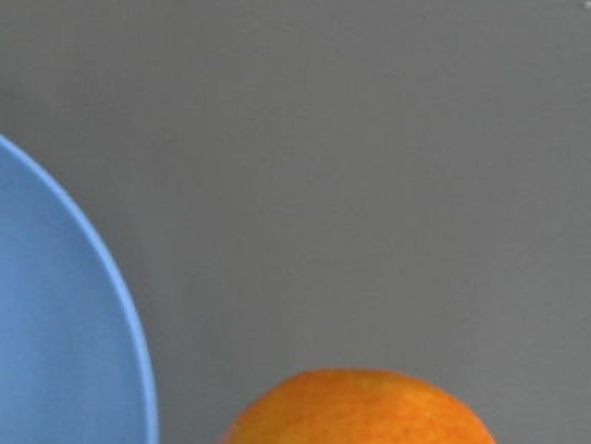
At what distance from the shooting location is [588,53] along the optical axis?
0.756 feet

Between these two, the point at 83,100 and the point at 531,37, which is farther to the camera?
the point at 83,100

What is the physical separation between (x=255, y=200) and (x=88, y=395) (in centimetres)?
9.0

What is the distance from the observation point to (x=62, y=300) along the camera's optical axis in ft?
0.83

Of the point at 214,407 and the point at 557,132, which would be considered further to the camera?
the point at 214,407

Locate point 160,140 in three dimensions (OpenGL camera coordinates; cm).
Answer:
(-4.8, 2.9, -25.0)

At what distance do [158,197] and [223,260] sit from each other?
0.105 feet

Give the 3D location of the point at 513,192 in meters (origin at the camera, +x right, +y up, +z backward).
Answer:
(0.073, 0.010, -0.236)

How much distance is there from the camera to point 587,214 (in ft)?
0.77

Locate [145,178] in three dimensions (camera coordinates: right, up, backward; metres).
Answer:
(-0.053, 0.015, -0.251)

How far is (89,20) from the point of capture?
0.25m

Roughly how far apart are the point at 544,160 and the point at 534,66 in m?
0.03

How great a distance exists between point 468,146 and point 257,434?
130 millimetres

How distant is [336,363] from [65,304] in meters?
0.10

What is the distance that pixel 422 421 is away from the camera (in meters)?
0.14

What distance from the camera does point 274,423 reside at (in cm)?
14.8

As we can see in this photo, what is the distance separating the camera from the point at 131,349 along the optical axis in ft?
0.80

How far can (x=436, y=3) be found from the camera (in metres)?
0.23

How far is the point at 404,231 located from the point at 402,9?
7.5 centimetres

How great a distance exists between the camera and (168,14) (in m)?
0.25
